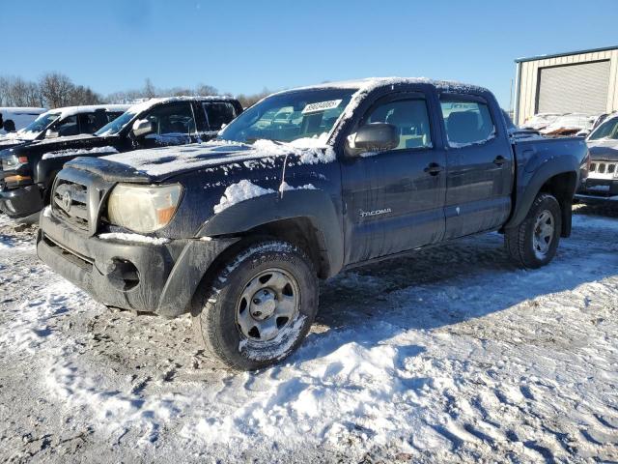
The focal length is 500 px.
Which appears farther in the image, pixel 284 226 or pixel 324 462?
pixel 284 226

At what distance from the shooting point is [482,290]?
14.9 feet

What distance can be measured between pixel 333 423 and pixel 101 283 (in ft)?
4.89

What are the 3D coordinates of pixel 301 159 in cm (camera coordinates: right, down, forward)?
(-5, -46, 320)

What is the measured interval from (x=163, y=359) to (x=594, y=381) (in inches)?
105

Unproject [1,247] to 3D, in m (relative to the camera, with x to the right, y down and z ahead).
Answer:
(-3.83, 0.20, 6.19)

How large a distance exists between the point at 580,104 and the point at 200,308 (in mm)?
26363

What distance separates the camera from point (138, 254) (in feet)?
8.77

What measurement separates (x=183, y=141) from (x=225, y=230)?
5294mm

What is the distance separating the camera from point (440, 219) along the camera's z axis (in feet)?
13.3

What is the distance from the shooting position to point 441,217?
4.05 metres

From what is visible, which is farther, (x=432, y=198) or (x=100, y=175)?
(x=432, y=198)

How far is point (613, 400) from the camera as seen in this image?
272 centimetres

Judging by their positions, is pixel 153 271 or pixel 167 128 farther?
pixel 167 128

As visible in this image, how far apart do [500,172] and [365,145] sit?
1.83 m

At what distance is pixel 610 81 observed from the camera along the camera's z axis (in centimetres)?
2278

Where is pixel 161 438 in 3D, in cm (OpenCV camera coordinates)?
(-72, 101, 243)

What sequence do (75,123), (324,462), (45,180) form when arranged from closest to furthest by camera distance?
1. (324,462)
2. (45,180)
3. (75,123)

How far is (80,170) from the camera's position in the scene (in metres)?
3.29

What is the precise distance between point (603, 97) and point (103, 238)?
2606 centimetres

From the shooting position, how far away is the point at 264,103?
448cm

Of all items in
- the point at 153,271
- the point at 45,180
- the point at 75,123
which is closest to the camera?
the point at 153,271

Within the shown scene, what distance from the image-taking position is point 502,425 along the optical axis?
2500 mm
